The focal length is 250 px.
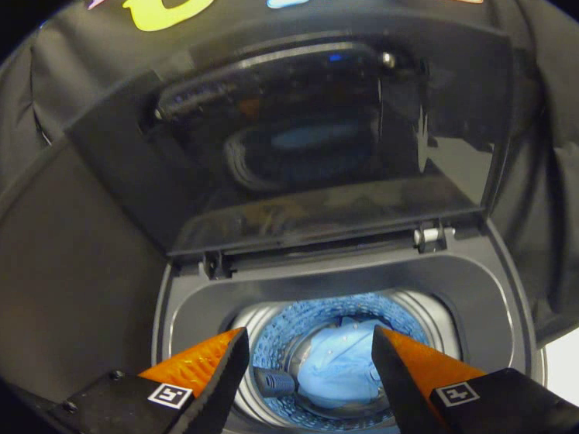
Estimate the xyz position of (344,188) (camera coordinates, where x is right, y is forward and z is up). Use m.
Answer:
(0.048, 0.219, 0.029)

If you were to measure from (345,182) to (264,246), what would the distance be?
0.12 metres

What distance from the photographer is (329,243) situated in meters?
0.26

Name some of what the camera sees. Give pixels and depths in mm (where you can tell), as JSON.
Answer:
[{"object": "blue-lit drum", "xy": [293, 325], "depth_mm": 243}, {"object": "lid hinge", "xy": [432, 237], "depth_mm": 203}, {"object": "light blue garment", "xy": [336, 367]}, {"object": "dark grey top-loading washing machine", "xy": [494, 309], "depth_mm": 145}]

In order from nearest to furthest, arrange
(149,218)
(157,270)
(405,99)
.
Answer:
1. (405,99)
2. (149,218)
3. (157,270)

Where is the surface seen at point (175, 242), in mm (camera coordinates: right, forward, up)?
(-131, 269, -31)

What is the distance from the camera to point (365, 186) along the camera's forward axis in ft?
0.70

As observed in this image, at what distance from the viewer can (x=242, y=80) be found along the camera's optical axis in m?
0.15

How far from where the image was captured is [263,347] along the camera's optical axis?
23.1cm

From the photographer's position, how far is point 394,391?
3.15 inches

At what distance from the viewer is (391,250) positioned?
9.32 inches

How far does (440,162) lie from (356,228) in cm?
10.9

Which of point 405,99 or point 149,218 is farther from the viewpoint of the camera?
point 149,218

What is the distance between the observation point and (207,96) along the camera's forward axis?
0.15 m

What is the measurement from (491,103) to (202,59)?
0.22m

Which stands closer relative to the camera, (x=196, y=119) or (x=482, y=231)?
(x=196, y=119)

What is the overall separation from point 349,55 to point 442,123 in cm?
9.4

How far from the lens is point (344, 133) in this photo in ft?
0.59
